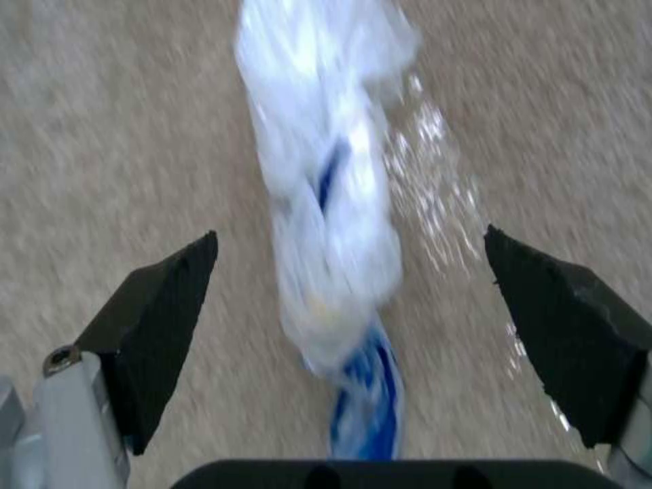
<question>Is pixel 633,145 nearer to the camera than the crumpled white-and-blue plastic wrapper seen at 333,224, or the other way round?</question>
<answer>the crumpled white-and-blue plastic wrapper seen at 333,224</answer>
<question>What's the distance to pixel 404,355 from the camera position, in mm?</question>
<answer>173 mm</answer>
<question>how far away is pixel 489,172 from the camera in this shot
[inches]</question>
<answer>6.6 in</answer>
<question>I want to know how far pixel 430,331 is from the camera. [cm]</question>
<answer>17.2 cm</answer>
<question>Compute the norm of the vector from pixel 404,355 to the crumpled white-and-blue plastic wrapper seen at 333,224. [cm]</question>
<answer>7.5 cm</answer>
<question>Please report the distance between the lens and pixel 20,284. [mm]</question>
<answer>173 mm</answer>
